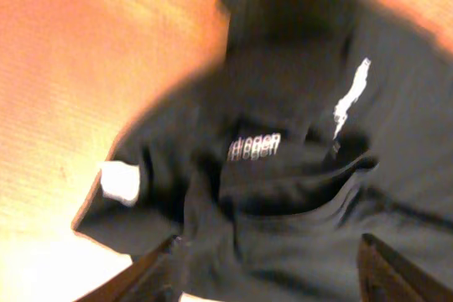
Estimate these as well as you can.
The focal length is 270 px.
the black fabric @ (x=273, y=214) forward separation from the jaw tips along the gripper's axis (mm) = 121
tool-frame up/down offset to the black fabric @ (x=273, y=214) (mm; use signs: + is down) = 84
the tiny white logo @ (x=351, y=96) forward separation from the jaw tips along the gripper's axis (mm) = 175
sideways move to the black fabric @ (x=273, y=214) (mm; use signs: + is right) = 7
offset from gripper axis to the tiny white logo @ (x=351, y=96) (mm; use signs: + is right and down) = (78, -8)
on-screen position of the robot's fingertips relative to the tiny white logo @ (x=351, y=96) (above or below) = below
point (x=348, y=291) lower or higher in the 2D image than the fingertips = lower
